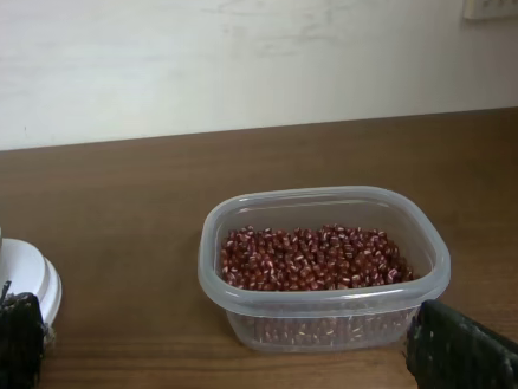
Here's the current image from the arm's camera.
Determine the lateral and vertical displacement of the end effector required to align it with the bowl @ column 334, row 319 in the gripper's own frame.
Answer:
The planar move that aligns the end effector with the bowl @ column 334, row 319 is 6.2 cm right and 10.8 cm down.
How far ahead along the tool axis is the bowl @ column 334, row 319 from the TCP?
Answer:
Only counting the approach direction, the bowl @ column 334, row 319 is forward of the fingertip plane by 10.7 cm.
